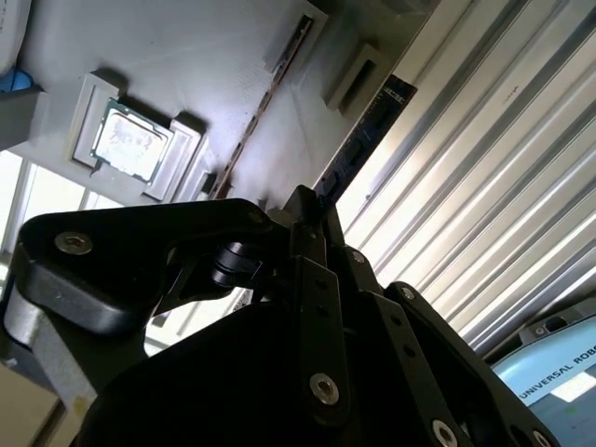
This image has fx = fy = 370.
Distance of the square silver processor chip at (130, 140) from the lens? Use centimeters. 20 cm
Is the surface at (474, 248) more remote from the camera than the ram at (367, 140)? Yes
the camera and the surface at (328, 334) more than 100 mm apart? No
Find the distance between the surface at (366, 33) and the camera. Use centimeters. 19 cm
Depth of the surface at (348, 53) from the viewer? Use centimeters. 19 cm
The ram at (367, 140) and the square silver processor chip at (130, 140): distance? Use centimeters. 14 cm
